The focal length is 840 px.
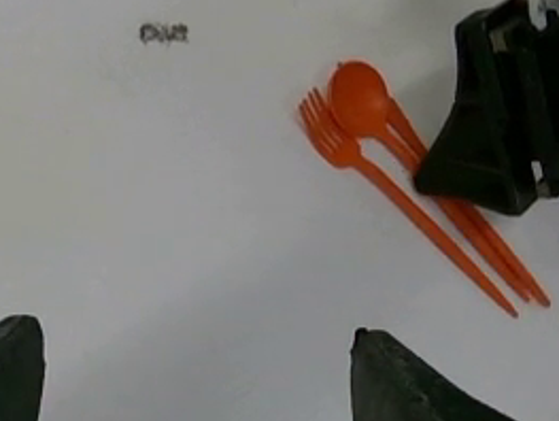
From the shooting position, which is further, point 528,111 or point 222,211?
point 222,211

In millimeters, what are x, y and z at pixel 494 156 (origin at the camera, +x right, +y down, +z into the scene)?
(108, -27, 430)

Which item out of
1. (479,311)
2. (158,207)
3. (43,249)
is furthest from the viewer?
(479,311)

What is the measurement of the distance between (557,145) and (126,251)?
0.21 metres

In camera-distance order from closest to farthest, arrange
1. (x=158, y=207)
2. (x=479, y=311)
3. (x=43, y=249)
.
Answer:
(x=43, y=249) < (x=158, y=207) < (x=479, y=311)

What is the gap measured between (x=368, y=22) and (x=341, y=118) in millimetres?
76

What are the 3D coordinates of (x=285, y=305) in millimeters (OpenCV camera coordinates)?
(3, 50, 438)

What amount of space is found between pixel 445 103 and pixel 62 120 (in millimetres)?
235

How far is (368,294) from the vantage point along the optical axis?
1.508ft

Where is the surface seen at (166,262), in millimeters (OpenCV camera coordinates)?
(-57, 27, 420)

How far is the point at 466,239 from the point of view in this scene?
1.623 ft

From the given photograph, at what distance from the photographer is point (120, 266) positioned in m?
0.41

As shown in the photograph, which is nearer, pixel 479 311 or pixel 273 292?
pixel 273 292

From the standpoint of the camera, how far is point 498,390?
473mm

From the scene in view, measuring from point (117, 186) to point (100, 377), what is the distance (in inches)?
3.84

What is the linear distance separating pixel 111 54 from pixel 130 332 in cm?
15.0

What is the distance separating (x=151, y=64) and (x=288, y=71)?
81 mm

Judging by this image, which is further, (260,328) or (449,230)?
(449,230)

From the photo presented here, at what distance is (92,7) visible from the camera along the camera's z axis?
0.45 m

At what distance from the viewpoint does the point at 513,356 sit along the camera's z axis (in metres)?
0.48

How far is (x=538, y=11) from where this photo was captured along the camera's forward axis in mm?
388

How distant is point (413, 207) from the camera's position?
483mm

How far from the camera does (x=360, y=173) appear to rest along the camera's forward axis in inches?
18.96
